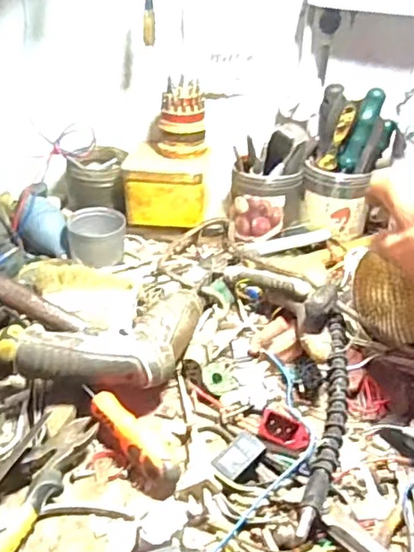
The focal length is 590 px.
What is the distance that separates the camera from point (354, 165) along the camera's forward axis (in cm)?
67.8

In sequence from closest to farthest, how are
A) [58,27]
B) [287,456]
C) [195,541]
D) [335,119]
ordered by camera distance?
[195,541] → [287,456] → [335,119] → [58,27]

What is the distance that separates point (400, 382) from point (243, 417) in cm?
15.0

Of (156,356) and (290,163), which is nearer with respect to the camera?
(156,356)

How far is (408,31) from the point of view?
0.65 metres

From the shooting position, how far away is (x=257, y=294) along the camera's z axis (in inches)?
24.49

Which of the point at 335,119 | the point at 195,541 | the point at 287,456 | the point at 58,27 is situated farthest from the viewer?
the point at 58,27

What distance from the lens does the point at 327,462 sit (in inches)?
16.37

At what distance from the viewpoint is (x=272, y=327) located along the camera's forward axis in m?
0.57

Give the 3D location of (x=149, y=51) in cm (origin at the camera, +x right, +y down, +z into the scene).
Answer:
(-6.8, -26.1, 70.6)

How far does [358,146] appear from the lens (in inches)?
26.42

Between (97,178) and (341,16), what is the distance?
32.8cm

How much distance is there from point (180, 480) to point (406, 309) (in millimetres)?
274

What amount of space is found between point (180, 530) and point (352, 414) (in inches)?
7.47

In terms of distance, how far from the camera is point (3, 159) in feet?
2.64

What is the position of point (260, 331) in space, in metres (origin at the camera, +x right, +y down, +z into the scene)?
(0.052, 0.054, 0.570)

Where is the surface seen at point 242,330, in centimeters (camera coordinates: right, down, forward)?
(3.4, 5.3, 57.2)

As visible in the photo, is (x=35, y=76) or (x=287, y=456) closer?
(x=287, y=456)

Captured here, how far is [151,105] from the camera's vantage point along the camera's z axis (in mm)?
736

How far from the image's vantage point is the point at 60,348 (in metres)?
0.46

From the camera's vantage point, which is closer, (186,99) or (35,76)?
(186,99)

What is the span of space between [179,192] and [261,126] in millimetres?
136

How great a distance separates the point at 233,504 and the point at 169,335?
14.7cm
